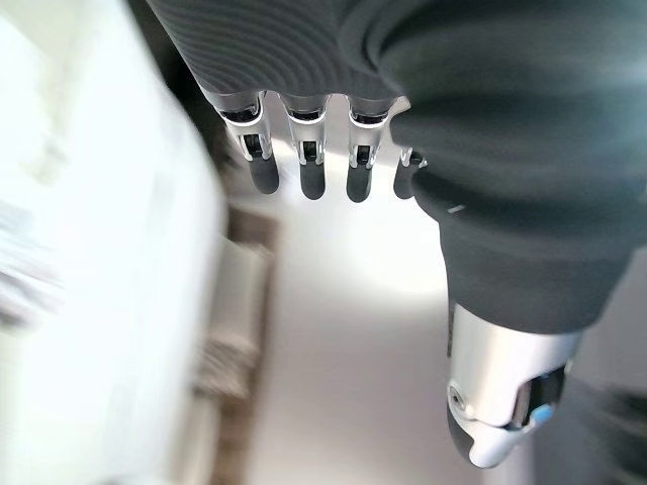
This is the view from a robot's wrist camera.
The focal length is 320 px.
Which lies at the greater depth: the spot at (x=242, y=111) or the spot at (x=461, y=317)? The farther one is the spot at (x=242, y=111).
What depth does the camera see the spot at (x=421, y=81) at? 6.6 cm or so.
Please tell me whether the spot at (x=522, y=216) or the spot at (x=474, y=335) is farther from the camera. It's the spot at (x=474, y=335).
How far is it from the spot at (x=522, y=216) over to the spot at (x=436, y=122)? Roughly 2.8 cm.
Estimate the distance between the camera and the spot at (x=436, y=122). 6.7 cm.
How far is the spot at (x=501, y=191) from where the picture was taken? The spot at (x=501, y=191) sits about 6.9 cm away.
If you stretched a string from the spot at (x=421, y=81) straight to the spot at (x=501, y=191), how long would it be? Just about 2.9 cm.
